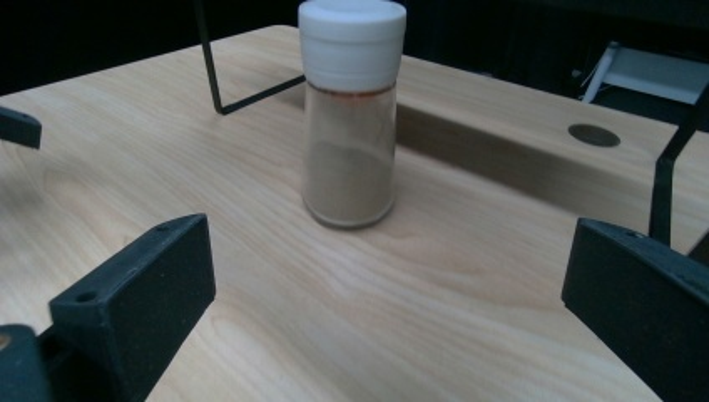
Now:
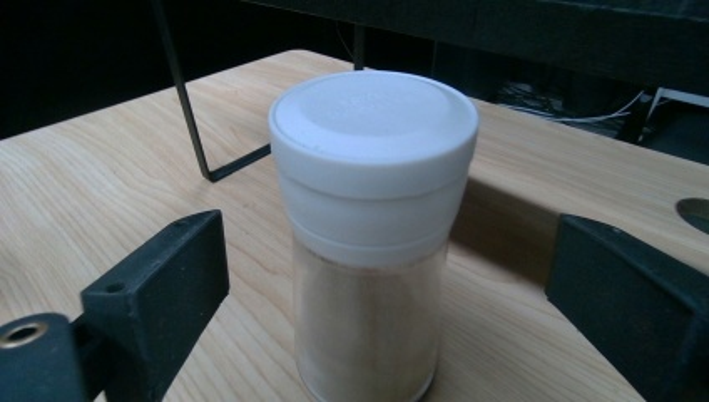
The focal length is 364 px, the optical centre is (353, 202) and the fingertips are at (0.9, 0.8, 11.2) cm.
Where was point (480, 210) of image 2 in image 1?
[432, 131]
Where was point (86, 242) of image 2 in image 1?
[131, 150]
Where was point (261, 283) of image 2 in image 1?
[271, 171]
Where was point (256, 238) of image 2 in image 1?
[263, 147]
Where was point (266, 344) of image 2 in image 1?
[280, 201]
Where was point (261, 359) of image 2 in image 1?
[277, 207]
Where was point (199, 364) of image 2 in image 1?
[234, 211]
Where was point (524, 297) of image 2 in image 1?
[456, 175]
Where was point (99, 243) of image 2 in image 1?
[142, 151]
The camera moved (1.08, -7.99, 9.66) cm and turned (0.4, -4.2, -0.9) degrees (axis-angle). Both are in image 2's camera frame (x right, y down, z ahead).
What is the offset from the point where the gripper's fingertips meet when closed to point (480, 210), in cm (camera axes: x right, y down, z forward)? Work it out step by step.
In image 1: (432, 131)
Lens distortion: small
With the camera's turn undone = (432, 131) rotated by (-0.4, 4.2, 0.9) degrees = (461, 134)
Shift in y = 134 - 210 = -76 px
Pixels from centre = 134 - 202 = -68 px
Depth = (focal length · move down - pixels from centre · move ahead) / shift = (364 · (-7.99) - (-68) · 9.66) / (-76) = (-2908.36 - (-656.88)) / (-76) = -2251.48 / (-76) = 29.6 cm
Right of the camera = (x - centre x) · depth / focal length = (480 - 353) · 29.6 / 364 = 10.3 cm
Down from the camera = (y - centre y) · depth / focal length = (210 - 202) · 29.6 / 364 = 0.7 cm
From the fingertips = (right, down, depth) - fingertips = (10.3, 0.7, 29.6) - (0.9, 0.8, 11.2) = (9.4, -0.1, 18.4) cm
Between the fingers? no
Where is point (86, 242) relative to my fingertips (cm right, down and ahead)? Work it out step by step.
In image 1: (131, 150)
Lens distortion: small
With the camera's turn undone = (131, 150) rotated by (-0.4, 4.2, 0.9) degrees = (167, 151)
Shift in y = 151 - 242 = -91 px
Pixels from centre = 151 - 202 = -51 px
Depth = (focal length · move down - pixels from centre · move ahead) / shift = (364 · (-7.99) - (-51) · 9.66) / (-91) = (-2908.36 - (-492.66)) / (-91) = -2415.7 / (-91) = 26.5 cm
Right of the camera ≈ -19.7 cm
Down from the camera ≈ 2.9 cm
From the fingertips = (right, down, depth) - fingertips = (-19.7, 2.9, 26.5) - (0.9, 0.8, 11.2) = (-20.6, 2.1, 15.3) cm
Between the fingers? no
